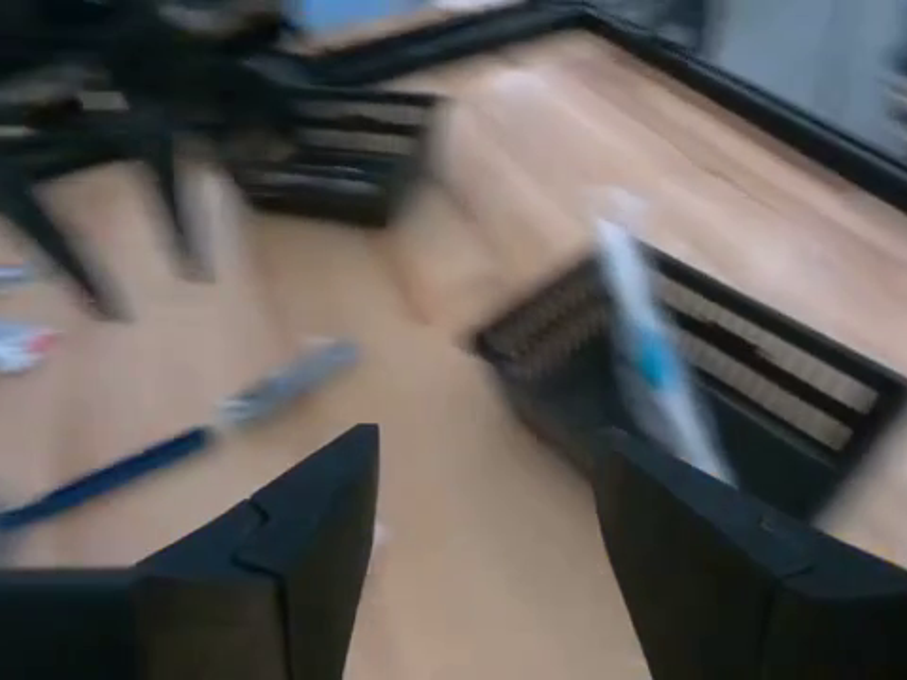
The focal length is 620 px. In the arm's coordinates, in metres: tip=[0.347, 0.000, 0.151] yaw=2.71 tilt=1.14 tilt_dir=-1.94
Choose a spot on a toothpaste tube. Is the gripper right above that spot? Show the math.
Toothpaste tube: at (2, 342)
Where the gripper would land: below the image
Gap right in the image ~ -0.309 m
Gap up in the image ~ 0.205 m
Image right, in the arm's axes = (cos(yaw), sin(yaw)) = (cos(2.71), sin(2.71)) = (-0.908, 0.418)
Image up, in the arm's axes = (-sin(yaw), cos(yaw)) = (-0.418, -0.908)
Move = gap right * image right + gap up * image up = -0.309 * (-0.908, 0.418) + 0.205 * (-0.418, -0.908) = (0.195, -0.315) m
Goal = tip + move = (0.347, 0.000) + (0.195, -0.315) = (0.542, -0.315) m
Length of the move = sqrt(0.195**2 + (-0.315)**2) = 0.370 m
Lined up (within 0.02 m)? 0.370 >= 0.02, so no
